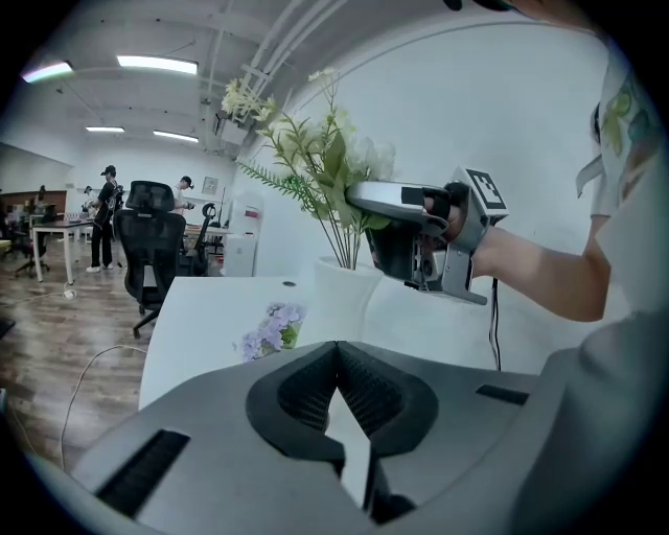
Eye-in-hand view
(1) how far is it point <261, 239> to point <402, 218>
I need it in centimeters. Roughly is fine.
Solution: 156
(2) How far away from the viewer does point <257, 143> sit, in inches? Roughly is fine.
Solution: 93
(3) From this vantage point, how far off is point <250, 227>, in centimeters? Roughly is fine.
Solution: 153
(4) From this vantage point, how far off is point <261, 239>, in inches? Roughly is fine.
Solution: 58
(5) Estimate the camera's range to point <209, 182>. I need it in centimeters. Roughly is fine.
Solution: 419
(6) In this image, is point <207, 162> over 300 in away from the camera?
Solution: Nope.
